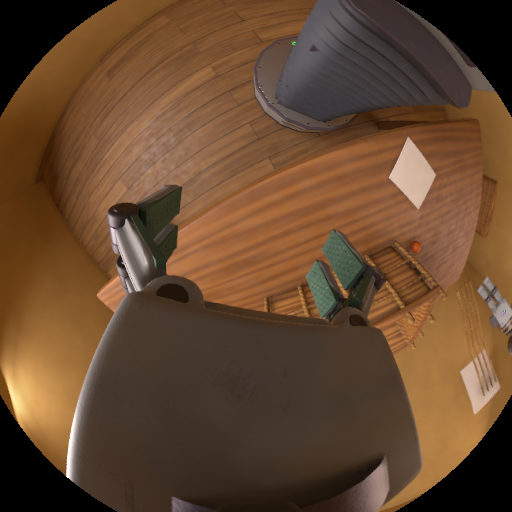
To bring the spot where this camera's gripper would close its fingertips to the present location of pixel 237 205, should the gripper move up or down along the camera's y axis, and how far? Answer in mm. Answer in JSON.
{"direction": "up", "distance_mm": 98}

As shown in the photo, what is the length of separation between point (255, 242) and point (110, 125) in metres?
1.448

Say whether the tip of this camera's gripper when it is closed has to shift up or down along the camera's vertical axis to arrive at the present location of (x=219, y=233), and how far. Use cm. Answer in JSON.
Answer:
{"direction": "up", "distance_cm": 4.0}

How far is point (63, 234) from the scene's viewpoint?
1.046m

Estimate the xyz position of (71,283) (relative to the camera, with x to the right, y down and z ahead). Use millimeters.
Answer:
(-1840, 274, 1034)

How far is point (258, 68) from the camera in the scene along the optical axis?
0.481m

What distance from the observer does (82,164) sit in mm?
821

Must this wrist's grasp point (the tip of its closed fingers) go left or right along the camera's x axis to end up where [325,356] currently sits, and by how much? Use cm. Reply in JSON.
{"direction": "right", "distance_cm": 1.8}

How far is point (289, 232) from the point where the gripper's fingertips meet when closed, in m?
0.304

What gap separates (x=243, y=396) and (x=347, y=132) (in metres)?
1.329

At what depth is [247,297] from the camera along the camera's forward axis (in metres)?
0.545

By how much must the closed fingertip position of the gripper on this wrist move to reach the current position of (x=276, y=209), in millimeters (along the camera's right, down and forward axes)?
(48, -90, 255)

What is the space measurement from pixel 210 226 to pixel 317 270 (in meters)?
0.322

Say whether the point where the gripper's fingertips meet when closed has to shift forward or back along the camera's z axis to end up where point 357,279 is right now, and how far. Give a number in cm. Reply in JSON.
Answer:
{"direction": "back", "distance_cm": 3.3}

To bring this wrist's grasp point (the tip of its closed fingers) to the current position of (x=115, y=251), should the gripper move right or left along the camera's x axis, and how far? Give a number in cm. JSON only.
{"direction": "left", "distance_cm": 6.5}

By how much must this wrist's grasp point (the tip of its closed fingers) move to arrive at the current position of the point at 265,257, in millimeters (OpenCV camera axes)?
(27, 18, 330)

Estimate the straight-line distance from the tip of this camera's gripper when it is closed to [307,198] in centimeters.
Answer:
29.1

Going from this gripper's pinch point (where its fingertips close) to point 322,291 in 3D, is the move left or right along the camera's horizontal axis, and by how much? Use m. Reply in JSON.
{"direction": "right", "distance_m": 0.051}

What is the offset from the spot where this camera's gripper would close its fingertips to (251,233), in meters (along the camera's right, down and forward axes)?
(-0.008, -0.040, 0.289)

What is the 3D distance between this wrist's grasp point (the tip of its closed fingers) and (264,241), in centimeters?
30.4
